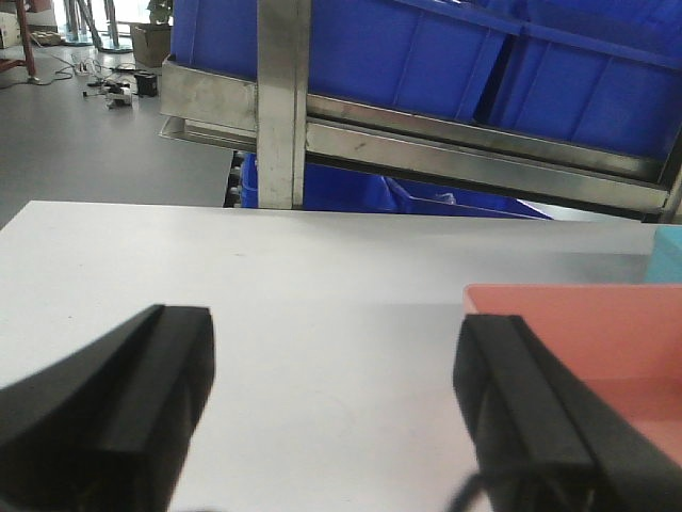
In camera coordinates, the salmon pink tub at (607, 326) has a depth of 0.436 meters.
Checking the spot at pixel (368, 126) against the white table at (320, 266), the one with less depth is the white table at (320, 266).
In terms of distance to the camera, between the spot at pixel (229, 384) and the spot at pixel (389, 169) the larger belongs to the spot at pixel (389, 169).
